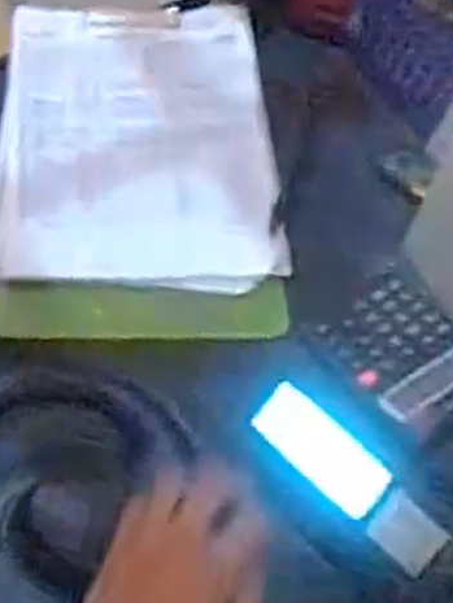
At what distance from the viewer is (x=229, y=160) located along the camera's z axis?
31.62 inches

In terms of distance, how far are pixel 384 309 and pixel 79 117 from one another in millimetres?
297

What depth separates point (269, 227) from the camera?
770 millimetres

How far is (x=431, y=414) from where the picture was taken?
0.692 metres

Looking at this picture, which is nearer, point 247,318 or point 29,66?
point 247,318

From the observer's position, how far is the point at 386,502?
0.678m

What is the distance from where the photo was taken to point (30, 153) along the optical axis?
770 mm

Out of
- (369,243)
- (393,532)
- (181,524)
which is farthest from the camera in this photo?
(369,243)

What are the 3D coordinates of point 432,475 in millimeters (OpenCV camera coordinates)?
(137, 115, 675)

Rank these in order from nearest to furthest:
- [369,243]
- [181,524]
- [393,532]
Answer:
1. [181,524]
2. [393,532]
3. [369,243]

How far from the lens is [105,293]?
723 millimetres

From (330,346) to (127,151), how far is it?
23.5cm

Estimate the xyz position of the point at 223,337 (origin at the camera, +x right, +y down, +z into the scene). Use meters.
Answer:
(-0.003, 0.026, 0.724)

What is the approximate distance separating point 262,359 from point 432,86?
0.983ft

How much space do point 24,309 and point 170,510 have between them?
20.6cm

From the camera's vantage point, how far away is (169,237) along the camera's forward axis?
2.483 feet

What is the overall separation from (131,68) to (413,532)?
446mm

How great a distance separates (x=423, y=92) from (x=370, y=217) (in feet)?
0.465

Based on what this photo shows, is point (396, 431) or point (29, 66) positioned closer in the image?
point (396, 431)

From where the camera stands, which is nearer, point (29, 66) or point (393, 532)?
point (393, 532)

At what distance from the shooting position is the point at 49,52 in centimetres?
82.5

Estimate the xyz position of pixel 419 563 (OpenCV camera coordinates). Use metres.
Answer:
(0.125, 0.169, 0.665)

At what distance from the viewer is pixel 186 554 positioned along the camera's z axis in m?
0.573
